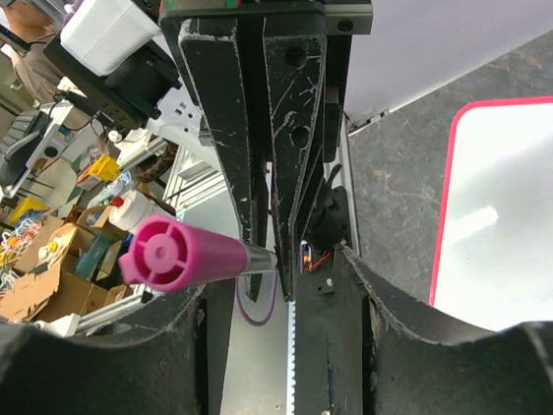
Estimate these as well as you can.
Operator: Which is at less depth: the spot at (49,107) or the spot at (275,186)?
Robot: the spot at (275,186)
Operator: How far apart are the spot at (362,411) and the spot at (124,25) in real space, point to point?
Robot: 0.333 m
Operator: Could you estimate how far the spot at (42,145) is from the camera?
Robot: 0.622 m
Operator: I'd like to know the distance between the spot at (150,323) and the spot at (62,309).
Robot: 2.403 m
Operator: When you look at this picture and think about how far things are from the camera, which would you say is nearer, the spot at (124,25) or the spot at (150,323)?
Robot: the spot at (150,323)
Operator: Straight-line distance, the spot at (42,145) to the spot at (275,186)?
Robot: 0.596 m
